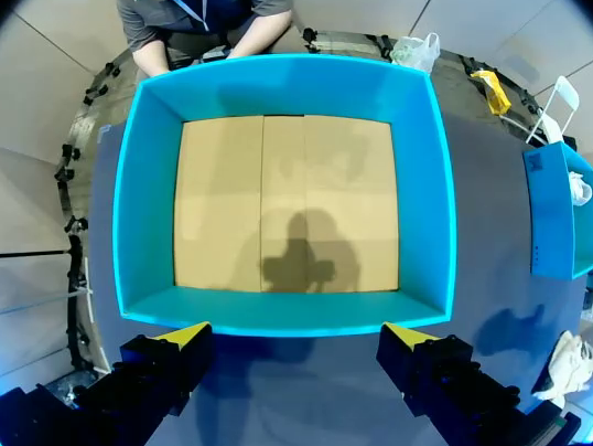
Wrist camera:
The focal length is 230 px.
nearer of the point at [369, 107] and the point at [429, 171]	the point at [429, 171]
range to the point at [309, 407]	323 mm
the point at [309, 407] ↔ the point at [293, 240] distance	307 mm
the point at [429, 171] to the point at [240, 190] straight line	263 mm
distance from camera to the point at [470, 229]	345 mm
